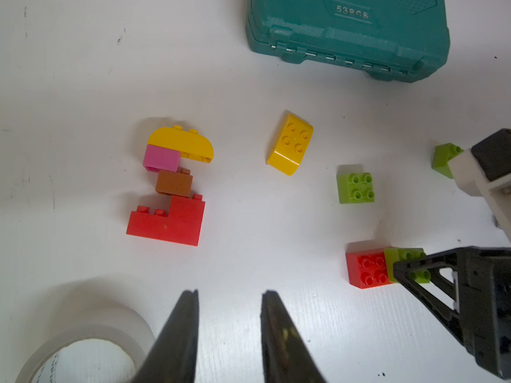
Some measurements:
How far in front of the tool tip does the curved yellow brick seen at [194, 147] sit along the gripper's axis, ignoring sideways offset?
A. 82 mm
B. 326 mm
C. 650 mm
D. 164 mm
Answer: D
120 mm forward along the gripper axis — would that still leave it short of the green brick seen at [353, 184]?
A. Yes
B. No
Answer: A
Do I correct left or right to get aligned with the green brick seen at [353, 184]?
A. left
B. right
Answer: B
I'm aiming for the curved yellow brick seen at [194, 147]: left or right from here?
A. right
B. left
Answer: B
